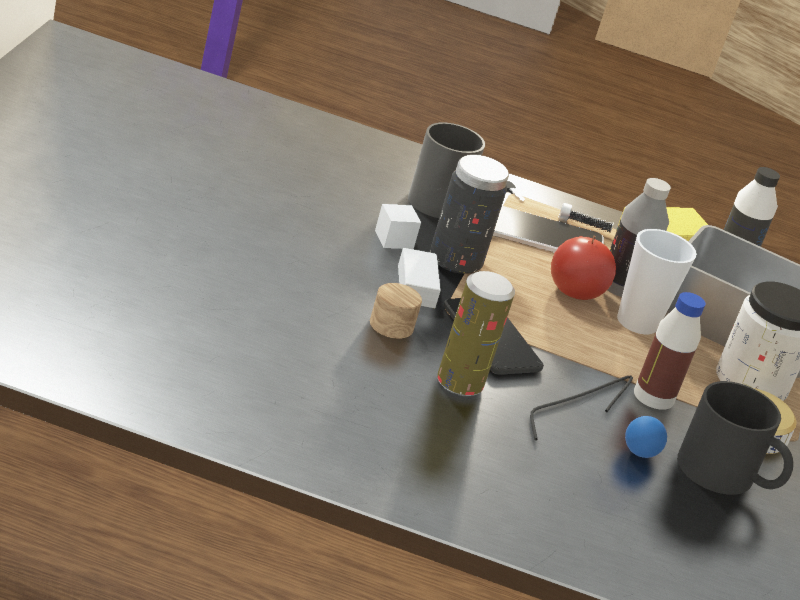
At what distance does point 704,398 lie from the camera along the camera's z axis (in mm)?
1792

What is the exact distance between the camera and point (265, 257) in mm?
1984

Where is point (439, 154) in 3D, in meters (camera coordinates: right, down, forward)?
(0.049, -0.182, 2.121)

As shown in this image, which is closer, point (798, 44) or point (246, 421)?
point (246, 421)

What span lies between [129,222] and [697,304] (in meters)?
0.659

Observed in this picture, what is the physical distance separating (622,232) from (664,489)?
1.316ft

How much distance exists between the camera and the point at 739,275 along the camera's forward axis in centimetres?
215.7

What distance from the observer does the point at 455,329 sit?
181.1 centimetres

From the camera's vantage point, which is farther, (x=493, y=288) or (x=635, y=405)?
(x=635, y=405)

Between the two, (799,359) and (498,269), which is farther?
(498,269)

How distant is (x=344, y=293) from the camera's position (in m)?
1.960

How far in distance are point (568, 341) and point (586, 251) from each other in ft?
0.392

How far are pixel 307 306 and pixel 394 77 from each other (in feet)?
8.447

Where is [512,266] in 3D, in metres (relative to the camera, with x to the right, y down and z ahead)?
(0.140, -0.042, 2.103)

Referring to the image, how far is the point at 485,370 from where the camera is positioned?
182.9 cm

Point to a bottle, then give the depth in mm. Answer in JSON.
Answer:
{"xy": [671, 353], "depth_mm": 1873}

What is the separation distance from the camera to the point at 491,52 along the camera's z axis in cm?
471.5

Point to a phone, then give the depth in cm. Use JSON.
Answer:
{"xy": [537, 230], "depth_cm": 217.9}

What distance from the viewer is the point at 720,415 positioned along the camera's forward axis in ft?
6.085
